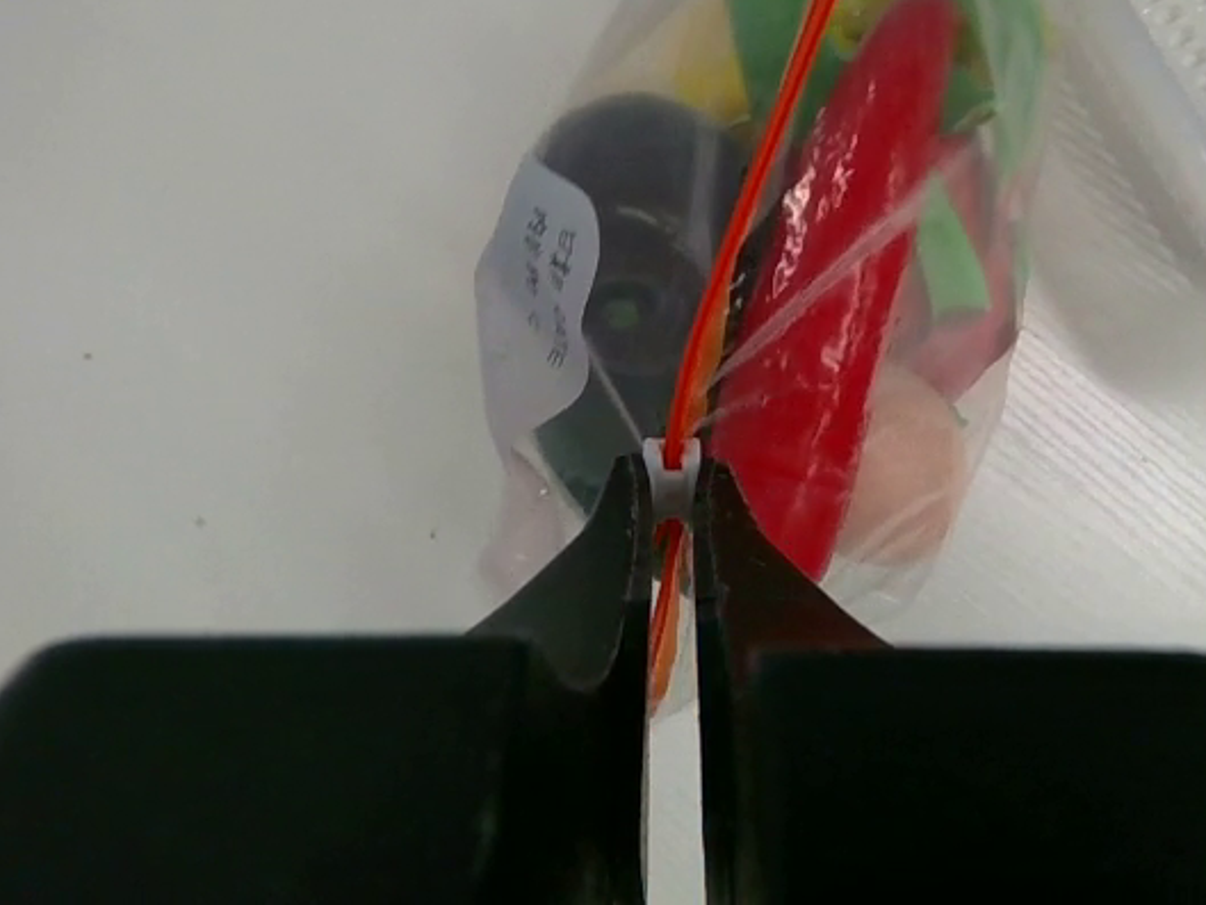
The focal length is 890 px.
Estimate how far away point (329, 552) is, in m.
0.368
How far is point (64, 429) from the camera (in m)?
0.387
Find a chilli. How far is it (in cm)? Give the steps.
Position in the image: (853, 295)
Edges: (774, 246), (900, 277)
Size in the image = √((900 − 774)² + (277 − 246)²) = 130 px
True size ≈ 2.6 cm
Distance from the camera = focal length × true size / size in the image = 890 × 2.6 / 130 = 17.8 cm
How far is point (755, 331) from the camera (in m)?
0.172
